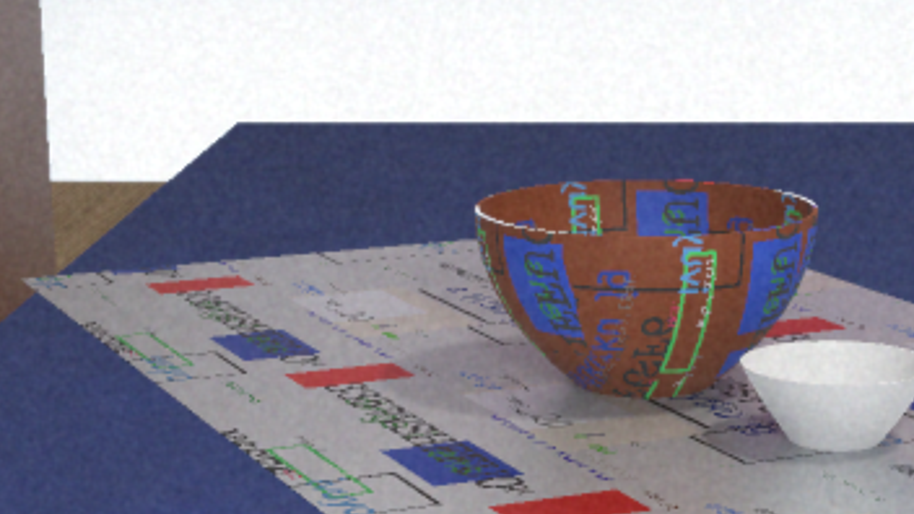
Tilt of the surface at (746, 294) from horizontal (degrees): 70
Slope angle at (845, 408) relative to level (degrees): 58
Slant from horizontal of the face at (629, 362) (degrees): 50
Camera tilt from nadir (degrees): 79
